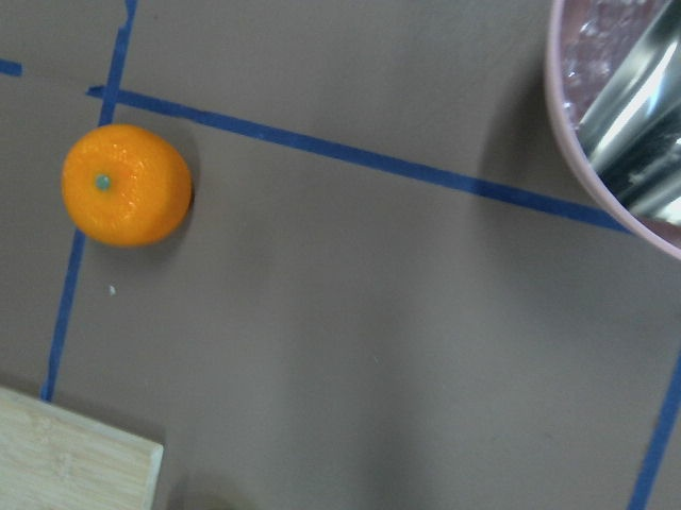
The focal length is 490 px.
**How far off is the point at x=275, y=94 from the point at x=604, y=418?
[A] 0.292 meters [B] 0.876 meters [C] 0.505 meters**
A

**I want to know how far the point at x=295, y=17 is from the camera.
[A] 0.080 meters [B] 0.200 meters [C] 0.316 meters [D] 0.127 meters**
C

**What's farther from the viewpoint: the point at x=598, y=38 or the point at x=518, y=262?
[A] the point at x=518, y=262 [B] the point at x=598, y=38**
A

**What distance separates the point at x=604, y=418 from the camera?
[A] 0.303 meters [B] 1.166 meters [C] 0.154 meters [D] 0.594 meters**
A

